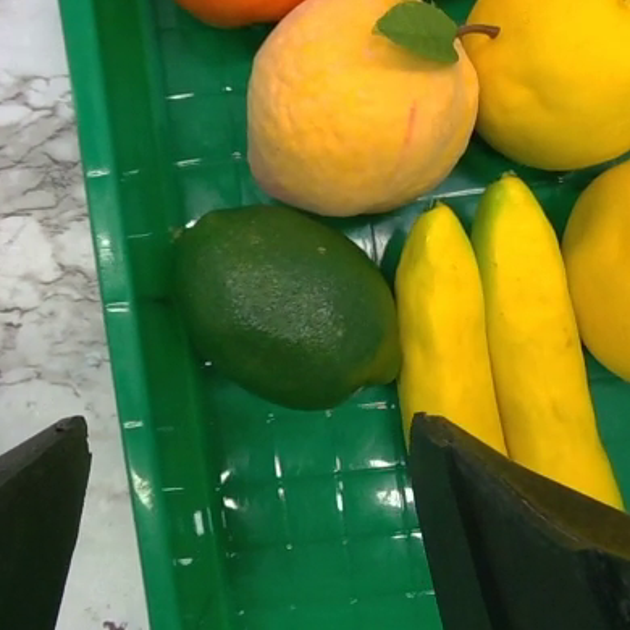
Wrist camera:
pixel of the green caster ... not in this picture
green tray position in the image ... (118,281)
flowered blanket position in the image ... not found
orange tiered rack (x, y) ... can't see any orange tiered rack
